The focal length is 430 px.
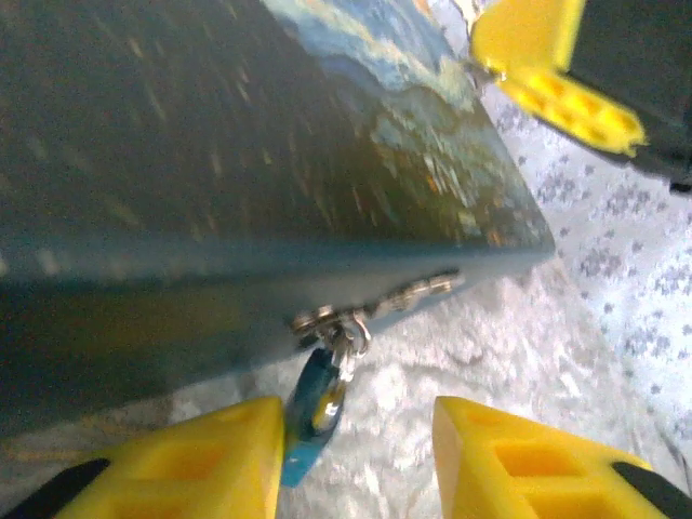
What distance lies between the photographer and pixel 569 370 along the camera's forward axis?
1.134 ft

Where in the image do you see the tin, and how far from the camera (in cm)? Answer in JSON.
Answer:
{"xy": [216, 162], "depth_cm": 5.3}

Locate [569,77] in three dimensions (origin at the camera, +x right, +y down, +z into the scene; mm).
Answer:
(63, -53, 122)

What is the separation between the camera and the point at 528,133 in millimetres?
593

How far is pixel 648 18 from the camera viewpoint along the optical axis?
0.113 m

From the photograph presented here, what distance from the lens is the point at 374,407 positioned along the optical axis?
151mm

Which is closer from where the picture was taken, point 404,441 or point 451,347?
point 404,441

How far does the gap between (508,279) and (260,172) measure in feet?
1.021

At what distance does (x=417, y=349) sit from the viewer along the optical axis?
19.0 cm

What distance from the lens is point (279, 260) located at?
2.14 inches

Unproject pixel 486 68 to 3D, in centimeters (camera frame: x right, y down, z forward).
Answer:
(4.7, -6.7, 14.8)

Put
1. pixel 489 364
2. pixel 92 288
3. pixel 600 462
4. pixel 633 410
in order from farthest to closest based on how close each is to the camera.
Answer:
1. pixel 633 410
2. pixel 489 364
3. pixel 600 462
4. pixel 92 288

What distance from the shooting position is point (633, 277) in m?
0.545

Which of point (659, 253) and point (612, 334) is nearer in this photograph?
point (659, 253)

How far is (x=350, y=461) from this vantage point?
0.431 ft

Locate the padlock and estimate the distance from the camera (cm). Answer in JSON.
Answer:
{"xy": [311, 397], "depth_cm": 8.2}

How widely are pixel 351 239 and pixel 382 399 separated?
0.348 ft

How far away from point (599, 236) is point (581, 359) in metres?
0.243

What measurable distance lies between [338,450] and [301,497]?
20mm
